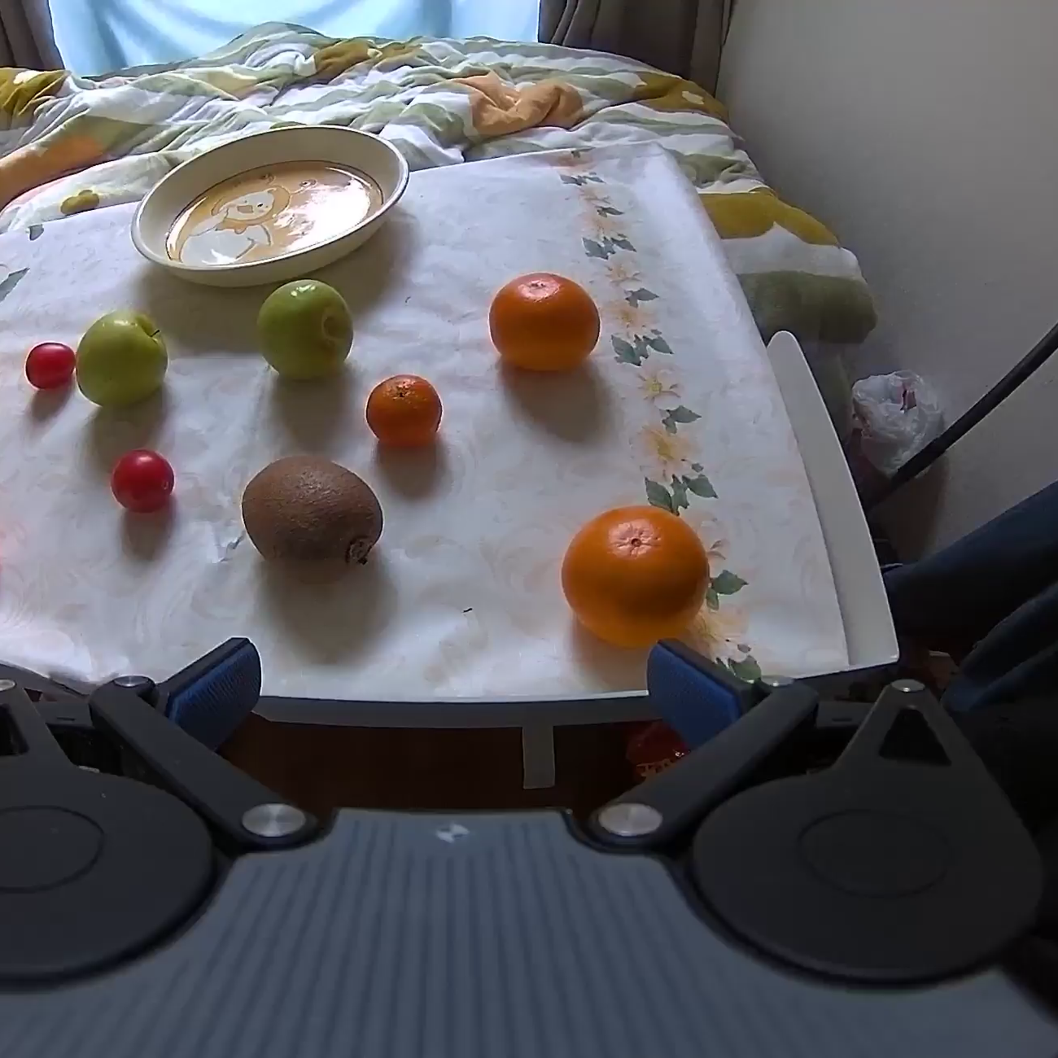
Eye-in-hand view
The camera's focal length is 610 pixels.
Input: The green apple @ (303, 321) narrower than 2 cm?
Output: No
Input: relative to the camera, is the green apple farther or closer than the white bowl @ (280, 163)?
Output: Closer
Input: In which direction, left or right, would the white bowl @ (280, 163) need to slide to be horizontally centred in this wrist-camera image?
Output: Right
